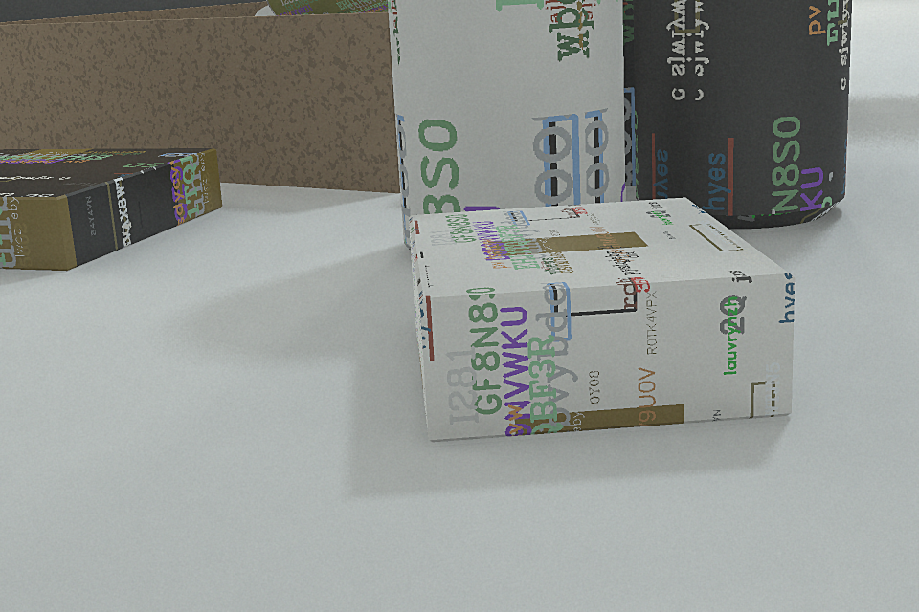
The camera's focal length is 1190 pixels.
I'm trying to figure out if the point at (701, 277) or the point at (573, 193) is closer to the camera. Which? The point at (701, 277), I think.
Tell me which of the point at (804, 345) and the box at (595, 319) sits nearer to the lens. It looks like the box at (595, 319) is nearer.
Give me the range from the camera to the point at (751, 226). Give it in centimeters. Looks like 40.7 centimeters.
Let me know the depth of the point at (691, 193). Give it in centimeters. Maybe 40.7 centimeters.
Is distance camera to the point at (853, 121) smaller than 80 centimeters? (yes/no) Yes
